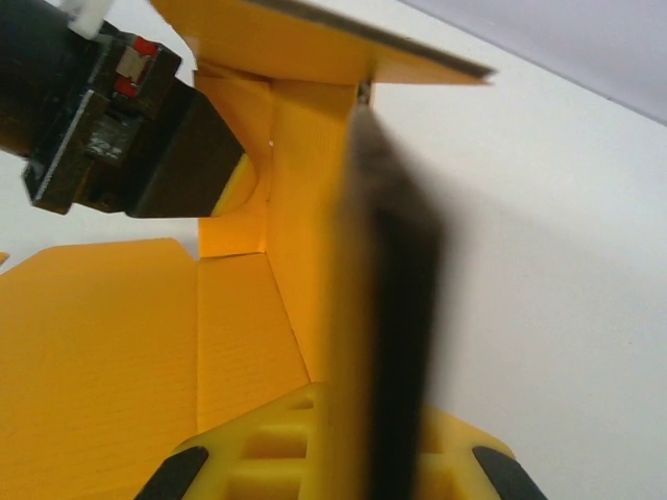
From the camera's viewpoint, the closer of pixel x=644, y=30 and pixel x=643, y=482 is pixel x=643, y=482.
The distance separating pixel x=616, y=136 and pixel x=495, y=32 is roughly 16.7cm.
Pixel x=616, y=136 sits 35.8cm from the camera.
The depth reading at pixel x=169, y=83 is 13.4cm.
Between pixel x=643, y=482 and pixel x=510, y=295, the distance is 12.1cm.
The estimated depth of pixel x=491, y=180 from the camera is 32.5cm.
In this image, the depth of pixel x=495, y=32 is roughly 42.7cm.
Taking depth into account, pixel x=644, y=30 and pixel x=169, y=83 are 41.8cm apart.
